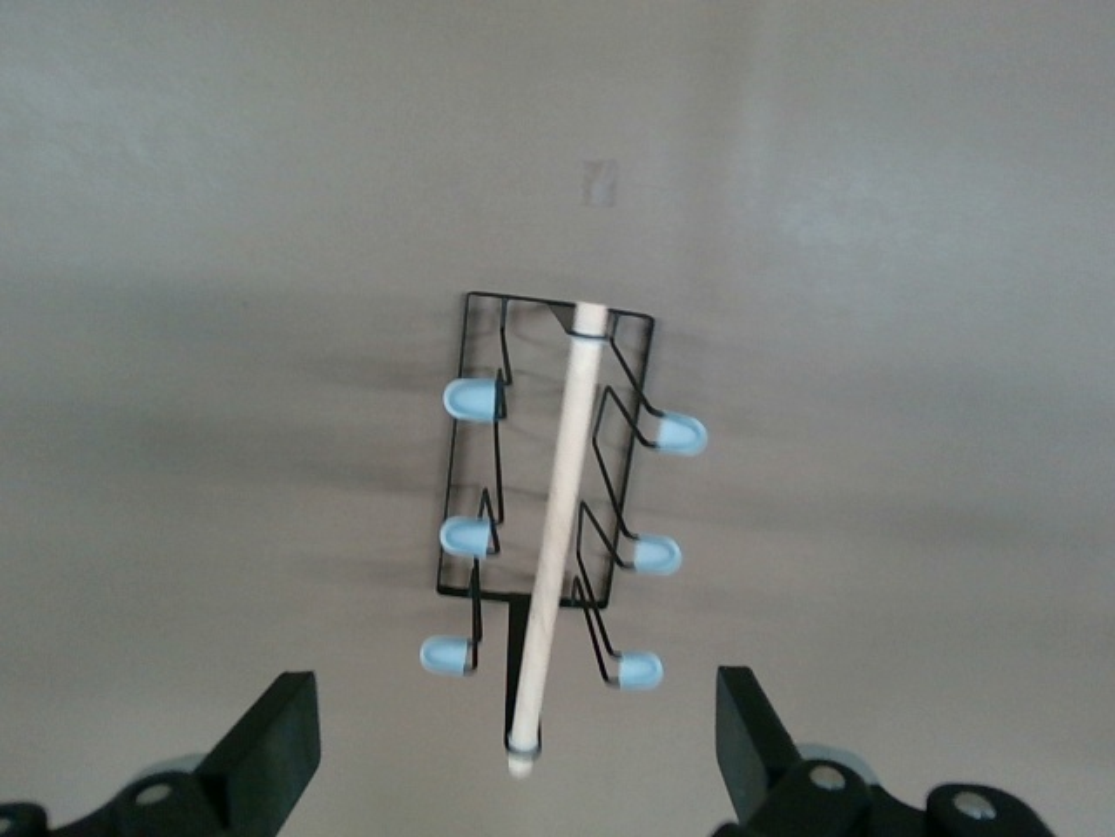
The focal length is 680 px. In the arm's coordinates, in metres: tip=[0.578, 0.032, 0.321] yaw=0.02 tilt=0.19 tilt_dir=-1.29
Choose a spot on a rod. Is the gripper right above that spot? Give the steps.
Rod: at (589, 318)
Spot straight below the gripper: (523, 390)
Error right in the picture ≈ 0.033 m
Error up in the picture ≈ 0.068 m
Picture right, in the arm's axes = (cos(yaw), sin(yaw)) = (cos(0.02), sin(0.02)) = (1.000, 0.020)
Picture up, in the arm's axes = (-sin(yaw), cos(yaw)) = (-0.020, 1.000)
Move = error right × picture right + error up × picture up = 0.033 × (1.000, 0.020) + 0.068 × (-0.020, 1.000) = (0.032, 0.069) m
New position = tip + move = (0.578, 0.032) + (0.032, 0.069) = (0.610, 0.101) m
Length of the move = √(0.032² + 0.069²) = 0.076 m
Lined up (within 0.02 m)? 0.076 ≥ 0.02, so no
